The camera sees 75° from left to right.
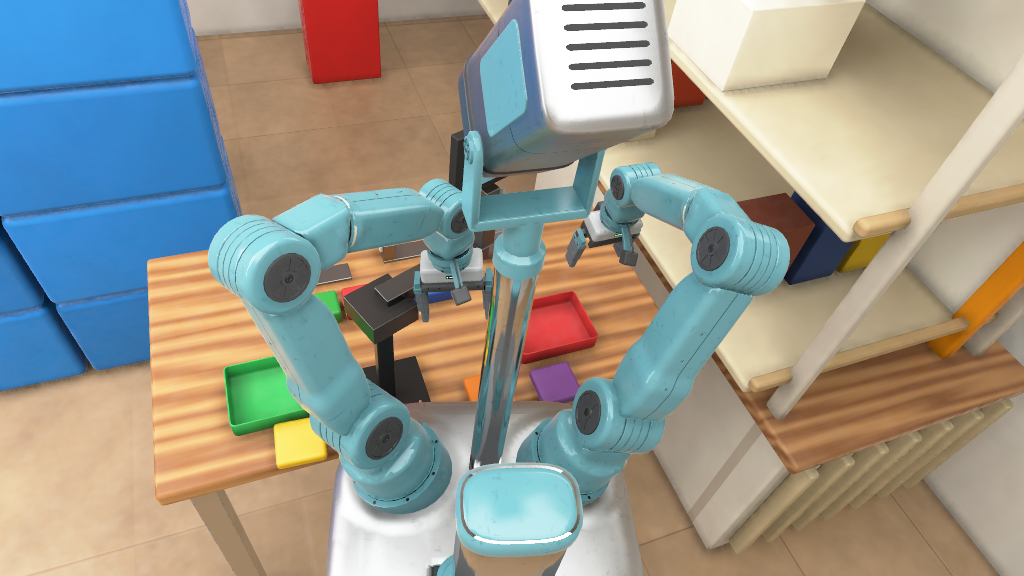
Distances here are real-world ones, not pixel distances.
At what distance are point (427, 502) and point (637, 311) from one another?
0.722m

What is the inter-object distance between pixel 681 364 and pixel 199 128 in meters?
1.369

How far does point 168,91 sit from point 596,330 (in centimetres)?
115.4

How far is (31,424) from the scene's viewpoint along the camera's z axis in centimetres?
204.1

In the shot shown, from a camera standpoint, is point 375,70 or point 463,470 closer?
point 463,470

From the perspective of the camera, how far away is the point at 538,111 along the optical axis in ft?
1.507

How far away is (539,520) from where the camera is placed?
70.1 centimetres

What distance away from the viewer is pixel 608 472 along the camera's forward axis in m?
1.043

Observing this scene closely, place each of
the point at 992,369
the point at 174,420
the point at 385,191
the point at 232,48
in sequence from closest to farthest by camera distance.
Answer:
the point at 385,191, the point at 174,420, the point at 992,369, the point at 232,48

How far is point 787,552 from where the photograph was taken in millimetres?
2027

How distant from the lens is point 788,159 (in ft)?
4.123

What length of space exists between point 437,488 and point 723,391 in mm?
966

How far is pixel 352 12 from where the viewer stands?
3183 mm

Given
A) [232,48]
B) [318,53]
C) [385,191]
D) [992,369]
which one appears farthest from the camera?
[232,48]

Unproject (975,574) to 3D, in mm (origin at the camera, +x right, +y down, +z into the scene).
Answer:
(1422, 879, 2044)

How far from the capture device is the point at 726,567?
1.977 metres

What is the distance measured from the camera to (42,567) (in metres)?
1.781

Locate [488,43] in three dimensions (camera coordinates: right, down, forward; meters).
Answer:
(-0.020, -0.203, 0.554)

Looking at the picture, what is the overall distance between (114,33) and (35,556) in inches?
54.70

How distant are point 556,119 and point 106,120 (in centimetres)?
152.5

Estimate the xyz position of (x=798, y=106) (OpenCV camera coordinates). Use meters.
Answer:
(0.596, -0.378, 1.387)

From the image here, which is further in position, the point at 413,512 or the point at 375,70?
the point at 375,70

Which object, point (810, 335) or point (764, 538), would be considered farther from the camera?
point (764, 538)
